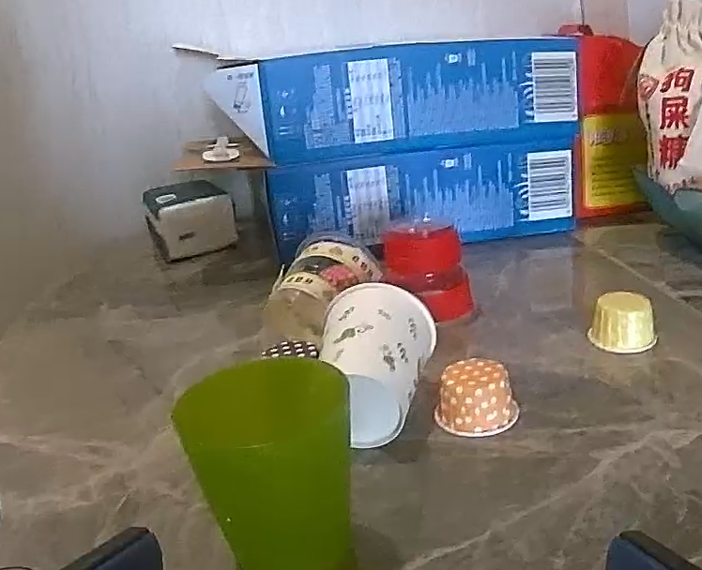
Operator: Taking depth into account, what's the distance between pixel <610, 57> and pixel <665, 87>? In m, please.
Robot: ~0.126 m
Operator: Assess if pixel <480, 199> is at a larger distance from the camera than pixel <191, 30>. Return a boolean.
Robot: false
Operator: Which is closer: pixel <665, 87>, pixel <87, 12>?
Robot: pixel <665, 87>
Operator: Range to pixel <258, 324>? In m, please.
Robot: ~0.577 m
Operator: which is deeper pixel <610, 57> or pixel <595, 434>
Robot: pixel <610, 57>
